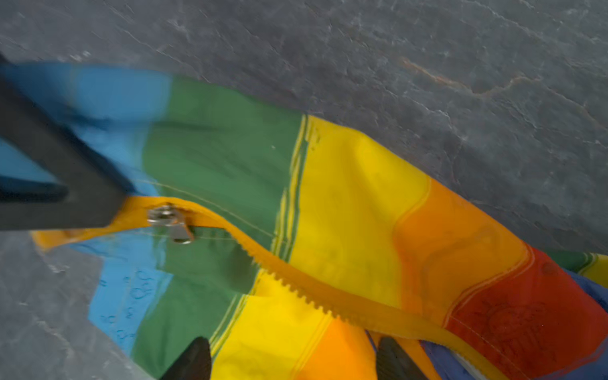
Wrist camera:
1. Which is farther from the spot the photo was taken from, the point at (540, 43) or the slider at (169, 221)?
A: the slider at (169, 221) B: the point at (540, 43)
B: the point at (540, 43)
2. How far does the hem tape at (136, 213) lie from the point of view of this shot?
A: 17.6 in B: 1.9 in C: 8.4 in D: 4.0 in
D: 4.0 in
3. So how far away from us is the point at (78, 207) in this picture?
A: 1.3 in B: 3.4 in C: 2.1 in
B: 3.4 in
